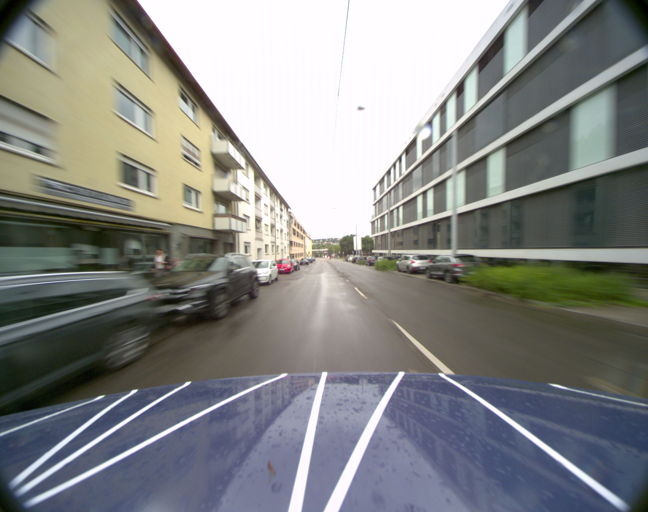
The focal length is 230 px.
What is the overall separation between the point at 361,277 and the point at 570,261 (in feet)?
34.9

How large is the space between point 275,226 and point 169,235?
25936 mm

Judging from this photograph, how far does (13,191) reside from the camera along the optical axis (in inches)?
224

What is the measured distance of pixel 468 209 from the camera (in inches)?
708

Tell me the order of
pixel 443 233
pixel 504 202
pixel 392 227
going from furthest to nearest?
pixel 392 227, pixel 443 233, pixel 504 202

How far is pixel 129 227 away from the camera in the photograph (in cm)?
919

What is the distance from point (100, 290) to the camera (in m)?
3.32

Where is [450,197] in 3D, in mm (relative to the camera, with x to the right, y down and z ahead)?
(11498, -5568, 20910)

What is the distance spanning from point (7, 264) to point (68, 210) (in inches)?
84.0

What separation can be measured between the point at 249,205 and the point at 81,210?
685 inches

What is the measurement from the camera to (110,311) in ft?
10.9

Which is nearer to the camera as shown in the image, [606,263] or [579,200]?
[606,263]

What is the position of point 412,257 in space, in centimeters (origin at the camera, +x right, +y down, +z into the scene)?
(704, -8, 1827)

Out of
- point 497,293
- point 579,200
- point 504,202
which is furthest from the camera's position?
point 504,202

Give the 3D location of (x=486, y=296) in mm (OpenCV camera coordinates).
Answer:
(6528, 1516, 9207)

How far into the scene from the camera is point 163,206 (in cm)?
1111

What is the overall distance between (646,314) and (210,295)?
443 inches

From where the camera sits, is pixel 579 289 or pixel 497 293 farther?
pixel 497 293

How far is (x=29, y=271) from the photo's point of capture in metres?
5.97

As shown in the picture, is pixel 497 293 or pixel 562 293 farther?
pixel 497 293

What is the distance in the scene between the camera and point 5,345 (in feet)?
7.07

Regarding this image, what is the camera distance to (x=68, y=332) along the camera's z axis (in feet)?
8.79

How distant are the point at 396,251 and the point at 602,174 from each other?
26553 millimetres
